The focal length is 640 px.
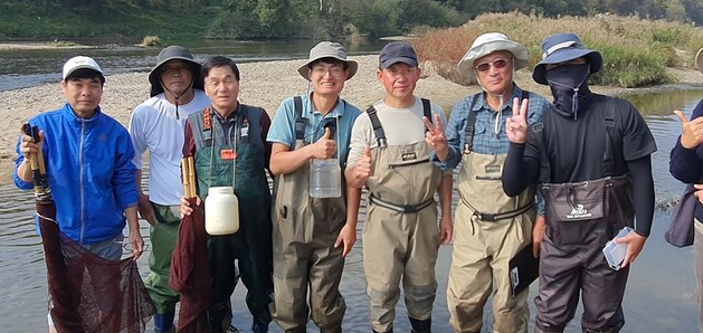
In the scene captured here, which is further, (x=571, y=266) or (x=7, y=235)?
(x=7, y=235)

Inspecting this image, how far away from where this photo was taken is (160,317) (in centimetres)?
486

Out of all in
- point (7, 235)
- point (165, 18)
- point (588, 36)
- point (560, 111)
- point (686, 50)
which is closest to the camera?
point (560, 111)

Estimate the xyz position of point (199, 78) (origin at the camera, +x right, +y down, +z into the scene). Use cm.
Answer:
(-106, -62, 455)

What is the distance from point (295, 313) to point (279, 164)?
108 centimetres

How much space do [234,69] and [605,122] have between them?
2.33m

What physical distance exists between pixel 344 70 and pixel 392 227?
1066 millimetres

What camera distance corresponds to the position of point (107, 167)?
3.98 m

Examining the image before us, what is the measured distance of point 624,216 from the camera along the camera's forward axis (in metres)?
3.40

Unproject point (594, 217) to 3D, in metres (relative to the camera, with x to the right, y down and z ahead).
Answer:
(1.32, 0.28, 3.38)

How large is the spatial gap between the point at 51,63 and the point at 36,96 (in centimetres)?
1330

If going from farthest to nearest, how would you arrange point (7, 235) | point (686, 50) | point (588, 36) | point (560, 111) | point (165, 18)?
1. point (165, 18)
2. point (686, 50)
3. point (588, 36)
4. point (7, 235)
5. point (560, 111)

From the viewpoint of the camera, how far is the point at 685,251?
20.9 ft

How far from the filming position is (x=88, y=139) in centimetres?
393

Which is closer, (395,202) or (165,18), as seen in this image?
(395,202)

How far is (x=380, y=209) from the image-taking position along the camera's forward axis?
13.3ft

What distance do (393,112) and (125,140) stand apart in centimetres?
169

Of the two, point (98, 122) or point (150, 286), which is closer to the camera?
point (98, 122)

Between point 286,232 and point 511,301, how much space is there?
1.47 meters

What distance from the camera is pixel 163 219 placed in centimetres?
445

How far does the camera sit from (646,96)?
1908 cm

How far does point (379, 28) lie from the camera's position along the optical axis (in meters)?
64.1

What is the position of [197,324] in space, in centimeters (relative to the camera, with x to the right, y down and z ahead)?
(-98, 101, 419)
